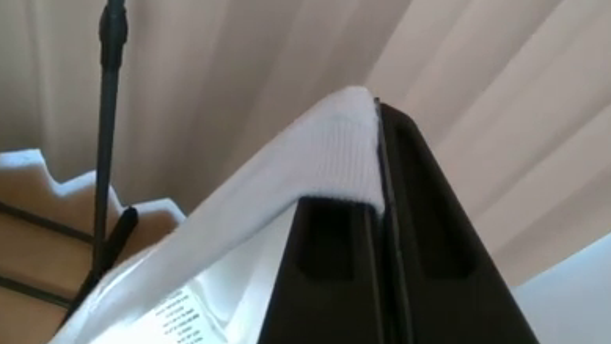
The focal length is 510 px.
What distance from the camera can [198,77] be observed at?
3.455 feet

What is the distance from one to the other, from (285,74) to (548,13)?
1.461ft

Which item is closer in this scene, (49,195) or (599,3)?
(599,3)

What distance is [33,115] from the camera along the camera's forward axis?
1.241 meters

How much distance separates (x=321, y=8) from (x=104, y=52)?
33.0cm

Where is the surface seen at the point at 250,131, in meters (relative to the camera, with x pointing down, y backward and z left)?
(-0.084, -1.048, 0.110)

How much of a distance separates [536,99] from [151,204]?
1019mm

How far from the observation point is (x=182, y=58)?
3.254 ft

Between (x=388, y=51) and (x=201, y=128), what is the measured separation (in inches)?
20.28

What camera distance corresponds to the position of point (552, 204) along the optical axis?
1040mm

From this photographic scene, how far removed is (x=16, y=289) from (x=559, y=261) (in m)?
1.232

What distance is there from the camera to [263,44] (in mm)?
880

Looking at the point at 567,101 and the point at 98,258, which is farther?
the point at 98,258

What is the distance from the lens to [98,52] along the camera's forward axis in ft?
3.405

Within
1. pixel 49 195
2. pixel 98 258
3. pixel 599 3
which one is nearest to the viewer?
pixel 599 3

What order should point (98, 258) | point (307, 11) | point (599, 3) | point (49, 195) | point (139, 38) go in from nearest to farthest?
1. point (599, 3)
2. point (307, 11)
3. point (139, 38)
4. point (98, 258)
5. point (49, 195)

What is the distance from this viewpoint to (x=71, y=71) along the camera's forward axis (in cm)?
105.3

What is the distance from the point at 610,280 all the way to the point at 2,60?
1.326 meters

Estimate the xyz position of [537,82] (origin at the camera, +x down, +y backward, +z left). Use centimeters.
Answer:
(-14.5, -80.2, -37.9)

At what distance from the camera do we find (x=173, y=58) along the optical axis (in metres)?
0.979

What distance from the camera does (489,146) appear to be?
0.939 metres

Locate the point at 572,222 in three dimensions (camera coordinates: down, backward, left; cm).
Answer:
(10.6, -104.8, -56.2)

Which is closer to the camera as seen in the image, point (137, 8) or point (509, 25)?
point (509, 25)
